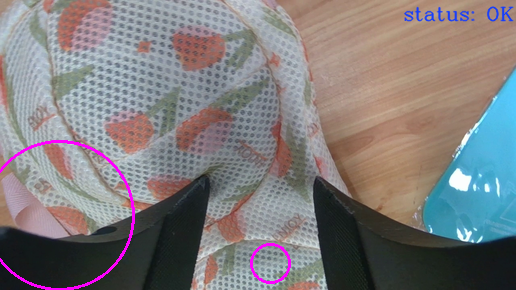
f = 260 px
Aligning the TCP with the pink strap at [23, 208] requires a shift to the left.
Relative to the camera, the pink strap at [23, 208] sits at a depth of 17 cm.
